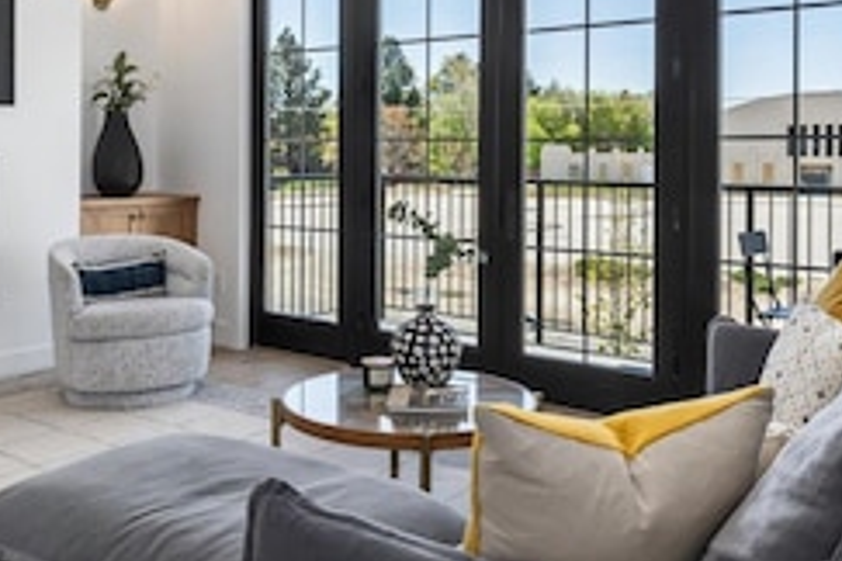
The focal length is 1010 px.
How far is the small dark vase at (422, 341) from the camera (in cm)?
317.2
